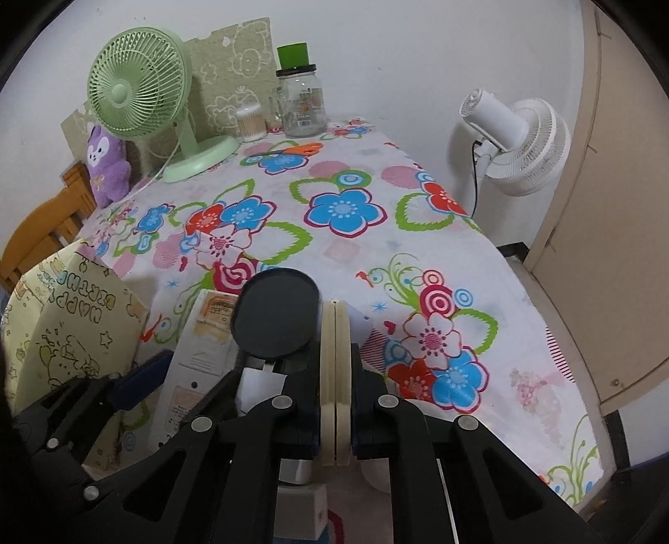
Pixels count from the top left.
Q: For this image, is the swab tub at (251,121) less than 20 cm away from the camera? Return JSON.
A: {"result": false}
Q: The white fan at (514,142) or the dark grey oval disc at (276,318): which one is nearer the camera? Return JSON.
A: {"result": "dark grey oval disc"}
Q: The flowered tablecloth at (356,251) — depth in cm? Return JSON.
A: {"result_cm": 21.3}
